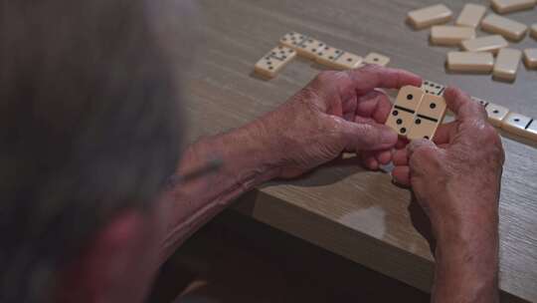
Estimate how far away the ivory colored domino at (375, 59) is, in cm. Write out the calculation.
Opposite edges: (364, 57), (389, 61)
Actual span ≈ 2.7 cm
Apparent span = √((389 - 364)² + (61 - 57)²) = 25 px
Focal length ≈ 1230 px
Depth = focal length × actual span / apparent span = 1230 × 2.7 / 25 = 132.8 cm
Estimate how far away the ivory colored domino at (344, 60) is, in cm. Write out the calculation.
Opposite edges: (331, 61), (362, 61)
Actual span ≈ 3.3 cm
Apparent span = 362 - 331 = 31 px
Depth = focal length × actual span / apparent span = 1230 × 3.3 / 31 = 130.9 cm
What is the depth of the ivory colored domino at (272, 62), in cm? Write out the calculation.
Opposite edges: (258, 76), (288, 47)
Actual span ≈ 4.3 cm
Apparent span = √((288 - 258)² + (76 - 47)²) = 42 px
Depth = focal length × actual span / apparent span = 1230 × 4.3 / 42 = 125.9 cm
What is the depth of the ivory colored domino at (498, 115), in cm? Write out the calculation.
Opposite edges: (486, 105), (504, 117)
Actual span ≈ 2.2 cm
Apparent span = √((504 - 486)² + (117 - 105)²) = 22 px
Depth = focal length × actual span / apparent span = 1230 × 2.2 / 22 = 123.0 cm
